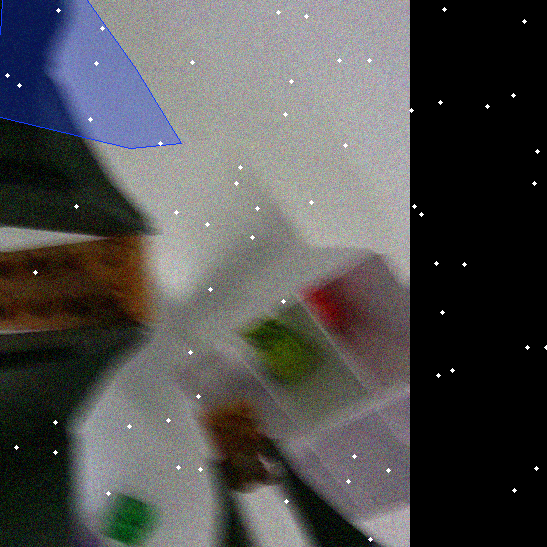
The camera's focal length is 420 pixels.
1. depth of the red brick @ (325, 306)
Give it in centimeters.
Estimated at 33.7 cm.
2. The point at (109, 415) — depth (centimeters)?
The point at (109, 415) sits about 35.1 cm away.
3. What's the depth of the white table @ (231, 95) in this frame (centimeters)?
Roughly 34.5 cm.
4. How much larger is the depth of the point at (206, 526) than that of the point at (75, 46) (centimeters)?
Around 6.7 cm, I think.
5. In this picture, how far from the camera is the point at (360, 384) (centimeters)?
Around 28.6 cm.
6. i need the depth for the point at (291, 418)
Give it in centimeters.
It's 31.0 cm away.
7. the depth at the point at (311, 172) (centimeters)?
I'd say 36.6 cm.
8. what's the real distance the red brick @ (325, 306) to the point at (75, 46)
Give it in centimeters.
It comes to 27.6 cm.
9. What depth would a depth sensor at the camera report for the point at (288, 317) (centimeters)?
Roughly 34.3 cm from the viewpoint.
